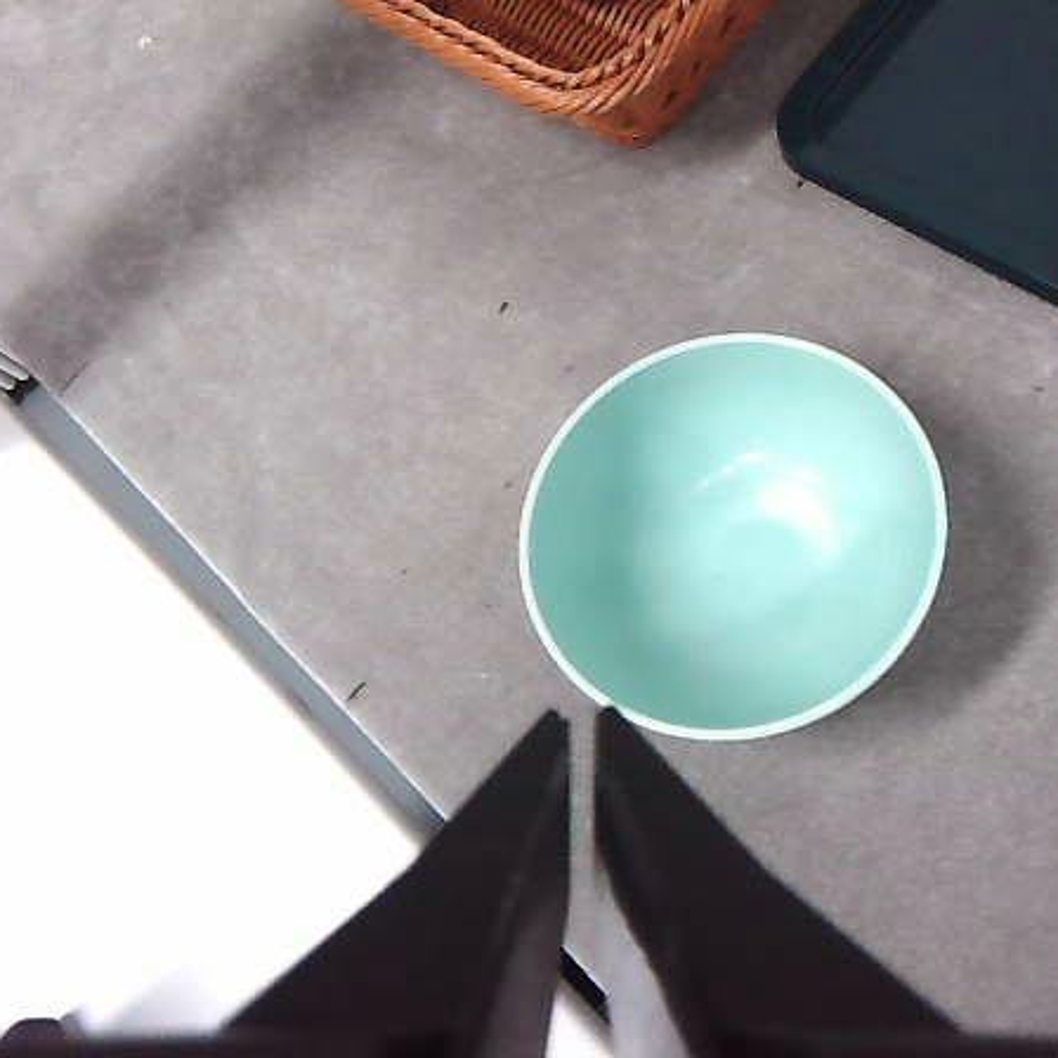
Tell me how wide the teal bowl seen at (733,520) is. Give it in cm. -> 12.5 centimeters.
